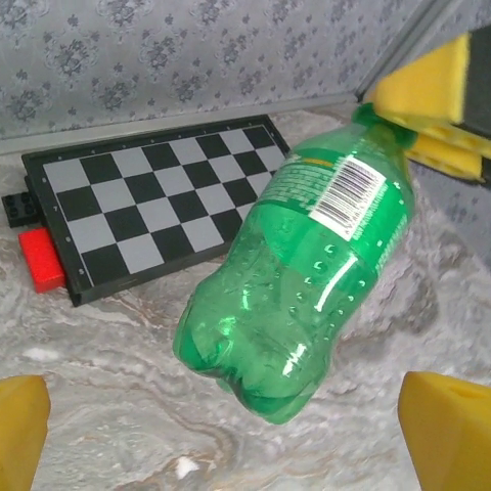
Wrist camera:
To look directly at the checkerboard at 150,210, should a person sharing the camera's viewpoint turn left or right?
left
To get the checkerboard at 150,210 more centred, should the arm rotate the camera a bit right?
no
